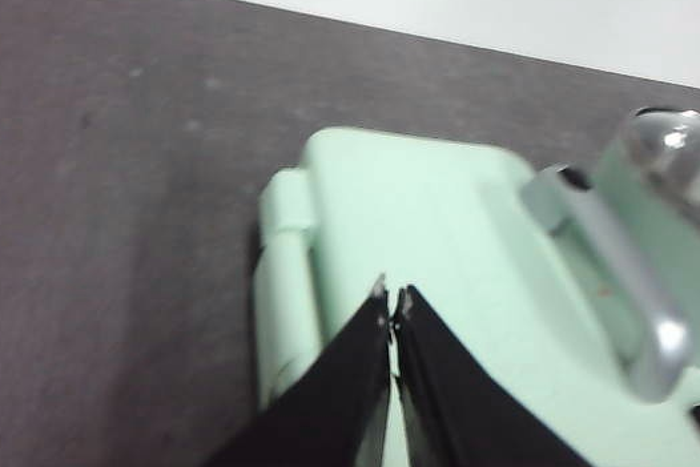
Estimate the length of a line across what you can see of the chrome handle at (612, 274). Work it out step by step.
Actual size ~ 13.3 cm
Edge pixels: (551, 167), (675, 384)
Size in the image = sqrt((675 - 551)**2 + (384 - 167)**2) = 250 px
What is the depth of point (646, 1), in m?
0.83
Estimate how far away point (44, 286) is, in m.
0.33
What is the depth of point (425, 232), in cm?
33.4
